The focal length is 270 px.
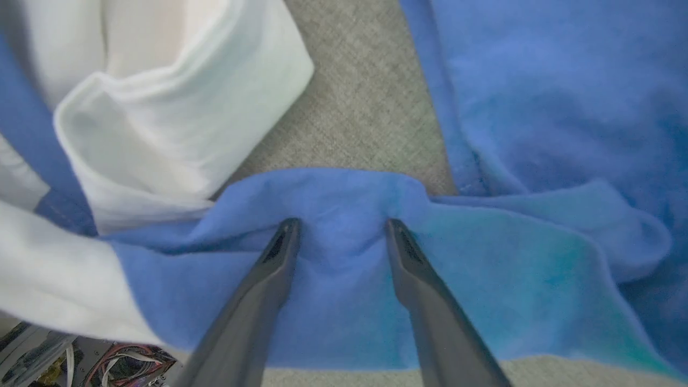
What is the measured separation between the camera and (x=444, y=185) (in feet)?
0.37
